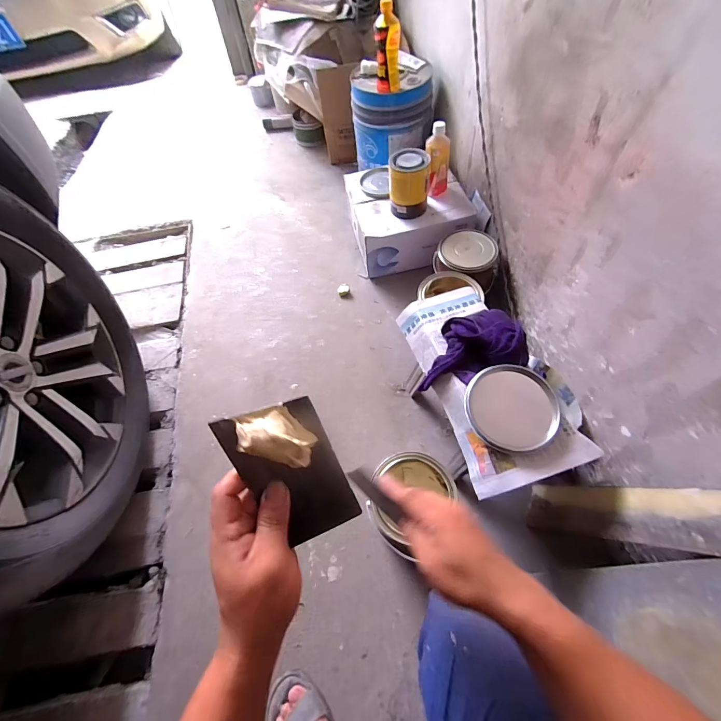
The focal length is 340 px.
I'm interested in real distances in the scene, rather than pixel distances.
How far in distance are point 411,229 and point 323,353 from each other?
0.442m

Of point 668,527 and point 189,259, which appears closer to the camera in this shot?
point 668,527

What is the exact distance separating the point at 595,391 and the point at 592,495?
20.1 cm

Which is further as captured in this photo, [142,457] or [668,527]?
[142,457]

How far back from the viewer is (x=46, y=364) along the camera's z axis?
27.15 inches

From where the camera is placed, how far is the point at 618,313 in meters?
0.592

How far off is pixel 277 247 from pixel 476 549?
1163 mm

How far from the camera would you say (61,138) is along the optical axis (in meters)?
1.891

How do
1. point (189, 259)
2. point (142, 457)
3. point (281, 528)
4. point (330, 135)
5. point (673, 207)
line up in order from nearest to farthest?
point (281, 528) < point (673, 207) < point (142, 457) < point (189, 259) < point (330, 135)

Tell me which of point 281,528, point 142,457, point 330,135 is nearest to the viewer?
point 281,528

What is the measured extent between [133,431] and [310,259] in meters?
0.739

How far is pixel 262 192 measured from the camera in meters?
1.466

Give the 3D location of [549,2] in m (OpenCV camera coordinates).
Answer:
(0.339, -0.640, 0.608)

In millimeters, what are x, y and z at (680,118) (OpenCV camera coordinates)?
(409, -309, 434)

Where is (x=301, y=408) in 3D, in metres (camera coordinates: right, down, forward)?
(-0.046, 0.038, 0.265)

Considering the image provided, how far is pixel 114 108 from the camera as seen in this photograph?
200.8 cm

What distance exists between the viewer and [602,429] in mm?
686

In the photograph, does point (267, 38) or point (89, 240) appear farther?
point (267, 38)

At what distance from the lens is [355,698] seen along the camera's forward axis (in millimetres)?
600

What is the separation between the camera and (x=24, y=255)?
658 millimetres

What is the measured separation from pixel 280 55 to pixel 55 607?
6.438ft

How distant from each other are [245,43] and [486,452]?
2.506 meters

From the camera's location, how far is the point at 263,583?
23.4cm
